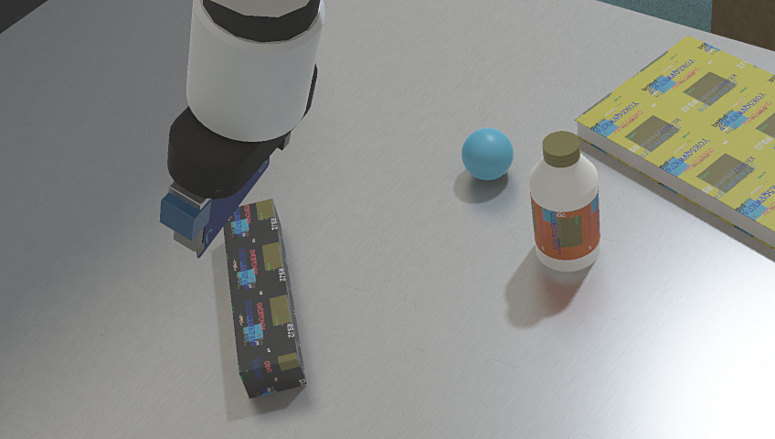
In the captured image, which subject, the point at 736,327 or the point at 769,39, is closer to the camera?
the point at 736,327

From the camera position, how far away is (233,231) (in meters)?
1.036

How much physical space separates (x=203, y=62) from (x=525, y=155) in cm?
53.4

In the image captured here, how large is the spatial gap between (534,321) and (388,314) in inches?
4.94

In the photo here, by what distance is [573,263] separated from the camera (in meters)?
0.980

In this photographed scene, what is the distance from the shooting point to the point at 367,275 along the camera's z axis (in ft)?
3.350

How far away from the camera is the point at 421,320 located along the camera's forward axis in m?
0.975

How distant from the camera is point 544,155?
92.4 centimetres

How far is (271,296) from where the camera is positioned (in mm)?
973

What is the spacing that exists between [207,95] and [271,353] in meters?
0.343

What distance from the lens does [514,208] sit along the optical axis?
105.1 centimetres

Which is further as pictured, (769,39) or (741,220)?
(769,39)

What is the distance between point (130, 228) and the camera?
3.659 ft

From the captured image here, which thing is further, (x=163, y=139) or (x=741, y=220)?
(x=163, y=139)

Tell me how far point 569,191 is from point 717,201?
0.512 ft

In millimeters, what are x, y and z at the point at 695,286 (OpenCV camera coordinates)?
(257, 56, 954)

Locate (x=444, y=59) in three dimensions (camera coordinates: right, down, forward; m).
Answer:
(0.061, -0.171, 1.224)
